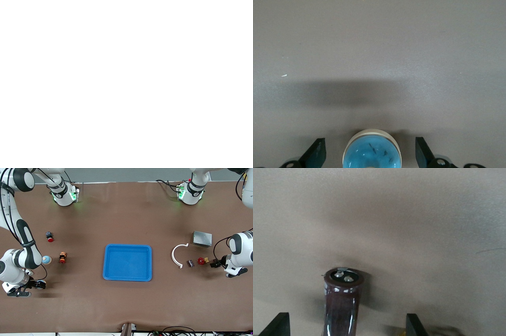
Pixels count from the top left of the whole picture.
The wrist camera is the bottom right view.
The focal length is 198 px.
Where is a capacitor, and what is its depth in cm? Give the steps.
Pixel: (342, 311)
Edges: (325, 309), (358, 311)
Span in pixels = sqrt((358 - 325)^2 + (311 - 309)^2) = 33 px
Physical span ≈ 2.5 cm
Distance from the camera = focal length * physical span / span in pixels = 198 * 2.5 / 33 = 15.0 cm
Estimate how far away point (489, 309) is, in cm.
16.1
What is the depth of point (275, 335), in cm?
12.6
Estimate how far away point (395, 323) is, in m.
0.175
